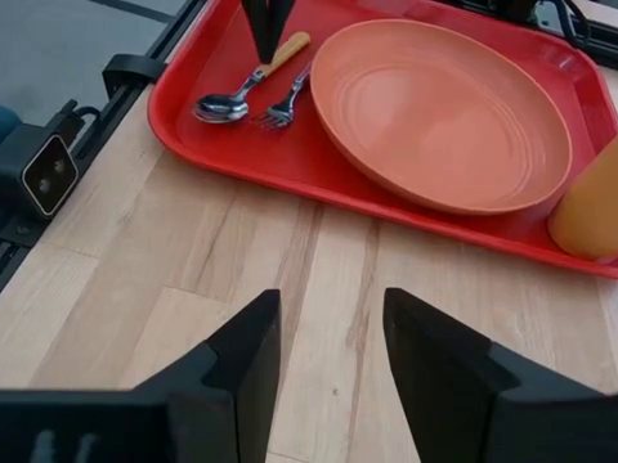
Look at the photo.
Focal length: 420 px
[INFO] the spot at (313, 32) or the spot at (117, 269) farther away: the spot at (313, 32)
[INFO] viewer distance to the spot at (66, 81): 1.45 m
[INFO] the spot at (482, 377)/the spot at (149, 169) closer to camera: the spot at (482, 377)
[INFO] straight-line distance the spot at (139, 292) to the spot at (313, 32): 0.34 m
